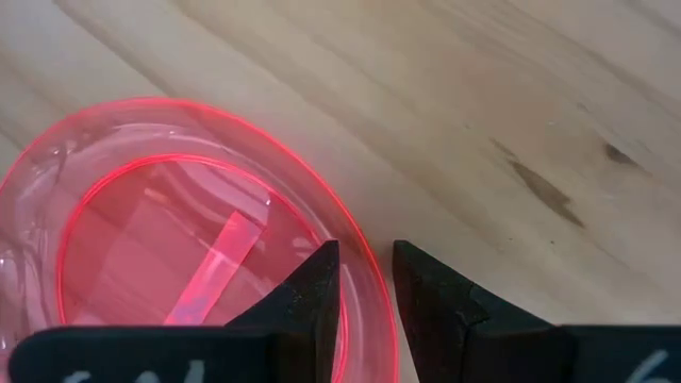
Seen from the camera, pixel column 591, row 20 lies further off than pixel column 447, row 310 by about 1.3 inches.
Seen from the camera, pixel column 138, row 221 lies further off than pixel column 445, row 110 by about 0.9 inches.
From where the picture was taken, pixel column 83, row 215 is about 5.3 inches away.
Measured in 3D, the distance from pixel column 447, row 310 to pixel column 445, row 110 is 2.6 inches.
